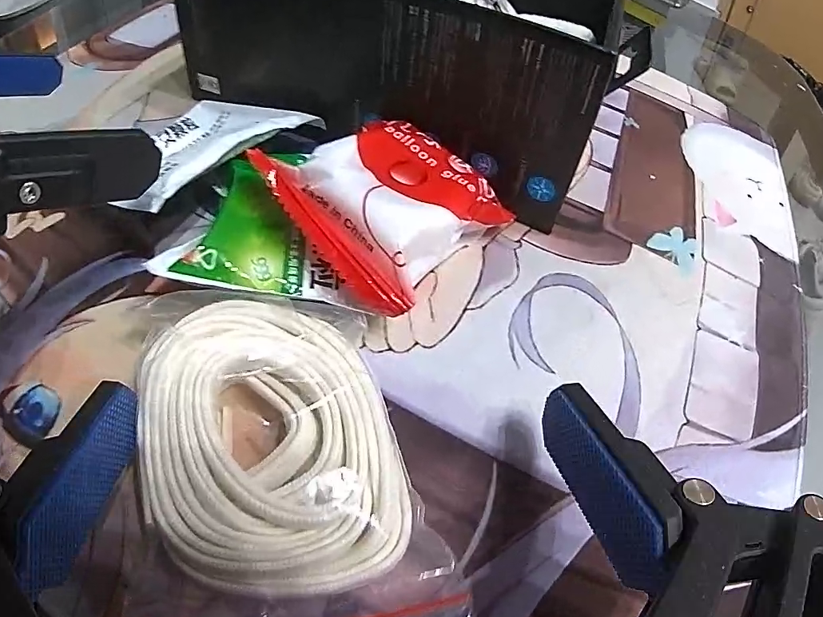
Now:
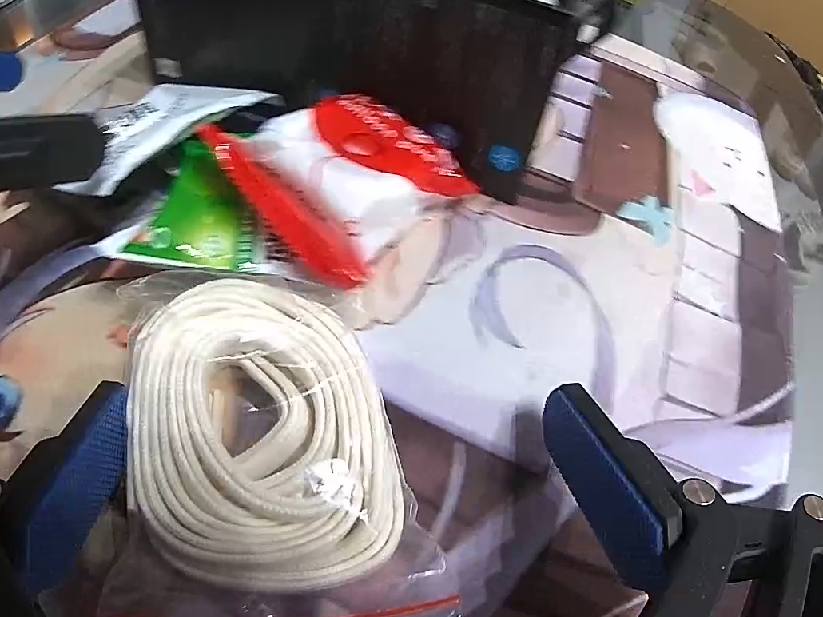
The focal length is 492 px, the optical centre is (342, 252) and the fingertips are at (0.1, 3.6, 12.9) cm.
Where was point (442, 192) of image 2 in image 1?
[481, 220]
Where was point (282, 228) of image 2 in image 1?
[329, 254]
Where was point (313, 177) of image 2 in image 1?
[360, 206]
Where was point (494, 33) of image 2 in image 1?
[535, 66]
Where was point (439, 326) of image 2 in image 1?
[476, 350]
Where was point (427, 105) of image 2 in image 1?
[469, 134]
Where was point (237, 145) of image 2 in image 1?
[286, 170]
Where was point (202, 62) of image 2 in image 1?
[244, 80]
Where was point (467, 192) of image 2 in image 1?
[504, 220]
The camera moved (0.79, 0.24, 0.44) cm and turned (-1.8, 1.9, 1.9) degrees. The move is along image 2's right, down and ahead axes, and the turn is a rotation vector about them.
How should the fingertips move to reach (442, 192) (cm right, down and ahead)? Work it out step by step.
In image 1: (481, 220)
Lens distortion: too large to triangulate
Depth: about 15.3 cm
Right of the camera = (x - centre x) * depth / focal length = (442 - 342) * 15.3 / 492 = 3.1 cm
Down from the camera = (y - centre y) * depth / focal length = (192 - 252) * 15.3 / 492 = -1.9 cm
From the fingertips = (right, down, depth) - fingertips = (3.1, -1.9, 15.3) - (0.1, 3.6, 12.9) = (3.0, -5.5, 2.4) cm
Between the fingers? no
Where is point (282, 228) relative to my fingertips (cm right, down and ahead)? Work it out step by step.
In image 1: (329, 254)
Lens distortion: small
With the camera's turn undone = (329, 254) rotated by (1.8, -1.9, -1.9) degrees = (312, 239)
Shift in x = 312 - 282 = 30 px
Pixels from centre = 312 - 342 = -30 px
Depth = (focal length * move right - pixels from centre * move ahead) / shift = (492 * 0.79 - (-30) * 0.44) / 30 = (388.68 - (-13.2)) / 30 = 401.88 / 30 = 13.4 cm
Right of the camera = (x - centre x) * depth / focal length = (282 - 342) * 13.4 / 492 = -1.6 cm
Down from the camera = (y - centre y) * depth / focal length = (228 - 252) * 13.4 / 492 = -0.7 cm
From the fingertips = (right, down, depth) - fingertips = (-1.6, -0.7, 13.4) - (0.1, 3.6, 12.9) = (-1.7, -4.3, 0.5) cm
Between the fingers? no
